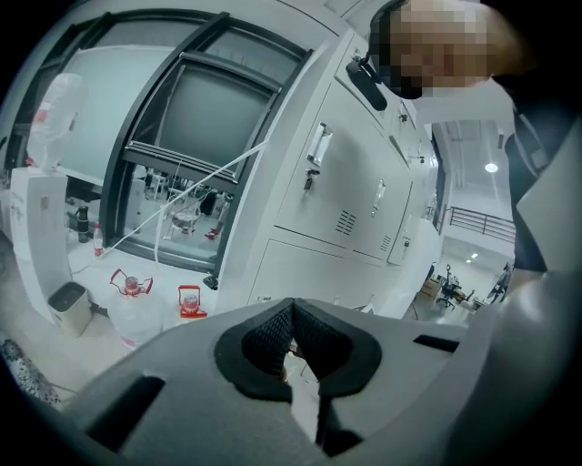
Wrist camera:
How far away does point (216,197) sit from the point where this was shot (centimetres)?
123.0cm
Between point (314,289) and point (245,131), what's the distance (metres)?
1.100m
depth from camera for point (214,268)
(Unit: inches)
37.4in
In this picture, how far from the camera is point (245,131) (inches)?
33.7in
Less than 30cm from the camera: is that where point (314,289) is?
no
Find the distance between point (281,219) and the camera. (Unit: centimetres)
29.8cm
